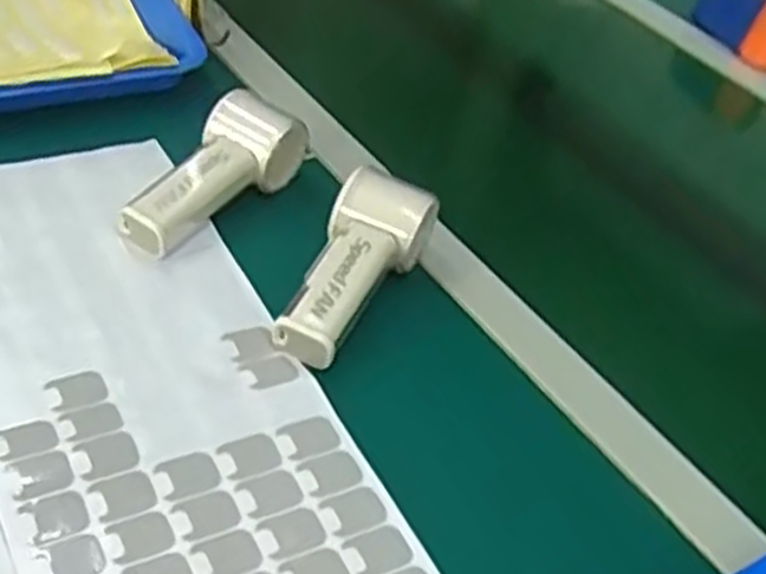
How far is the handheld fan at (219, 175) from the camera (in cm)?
64.6
